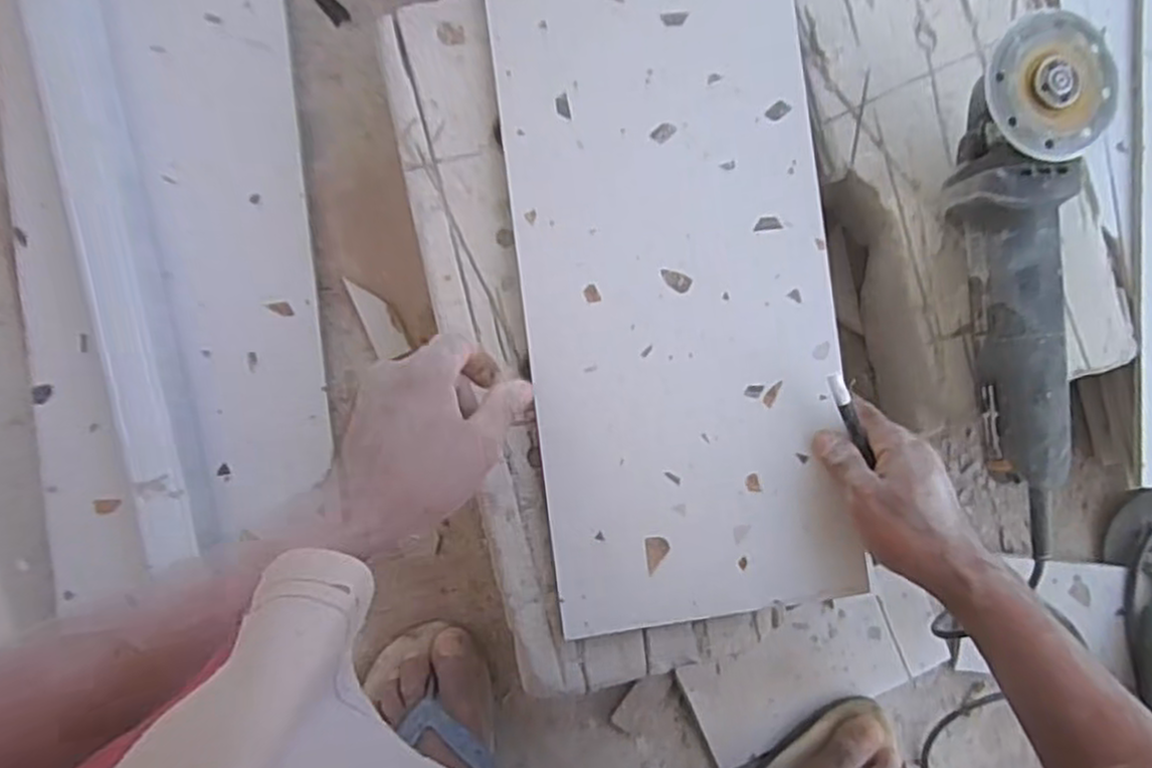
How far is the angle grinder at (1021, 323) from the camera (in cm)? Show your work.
Edges: (1101, 36), (1035, 573)
Actual size ≈ 34.6 cm
Size in pixels = √((1101 − 1035)² + (573 − 36)²) = 541 px
Focal length ≈ 770 px
Distance from the camera = focal length × actual size ÷ size in pixels = 770 × 34.6 ÷ 541 = 49.2 cm
